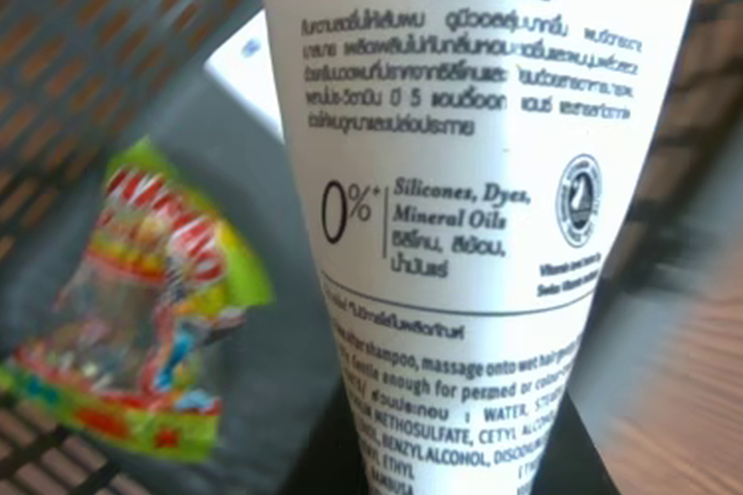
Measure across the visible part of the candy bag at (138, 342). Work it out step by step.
True size ≈ 14.9 cm
Endpoints: (87, 430), (217, 210)
Apparent size = √((217 − 87)² + (430 − 210)²) = 256 px
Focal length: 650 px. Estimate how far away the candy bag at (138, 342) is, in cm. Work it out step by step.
Distance = focal length × true size / apparent size = 650 × 14.9 / 256 = 37.8 cm
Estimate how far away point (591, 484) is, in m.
0.062
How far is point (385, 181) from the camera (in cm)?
6.0
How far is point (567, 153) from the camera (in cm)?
6.1
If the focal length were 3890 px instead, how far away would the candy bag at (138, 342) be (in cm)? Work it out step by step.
Distance = focal length × true size / apparent size = 3890 × 14.9 / 256 = 226.4 cm
